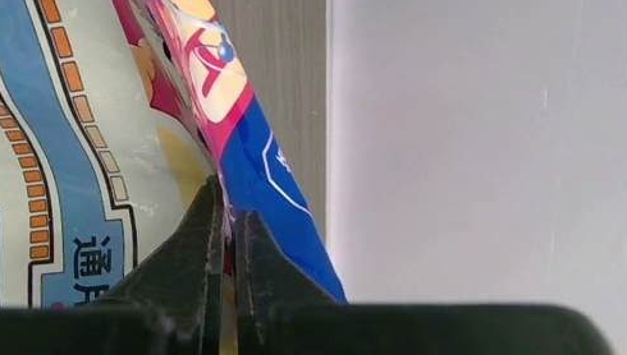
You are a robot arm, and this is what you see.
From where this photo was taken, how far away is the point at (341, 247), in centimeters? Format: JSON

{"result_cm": 68.5}

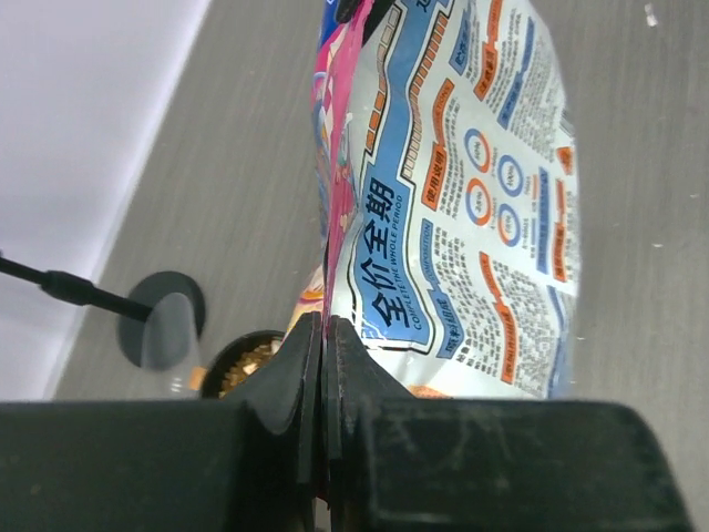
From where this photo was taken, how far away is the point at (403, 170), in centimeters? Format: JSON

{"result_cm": 21.2}

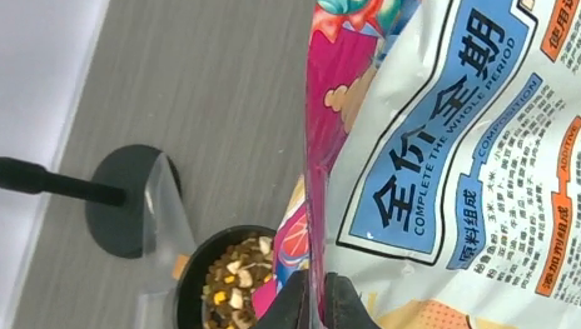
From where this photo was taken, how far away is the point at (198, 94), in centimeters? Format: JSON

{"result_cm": 53.1}

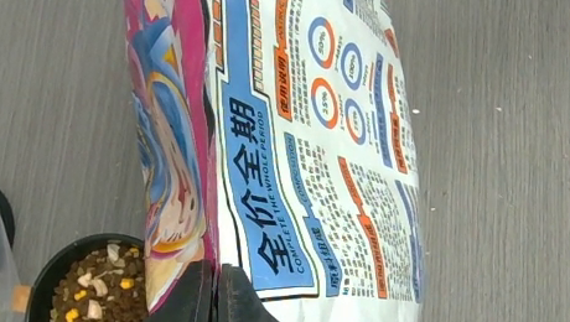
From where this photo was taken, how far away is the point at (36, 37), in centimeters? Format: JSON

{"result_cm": 50.7}

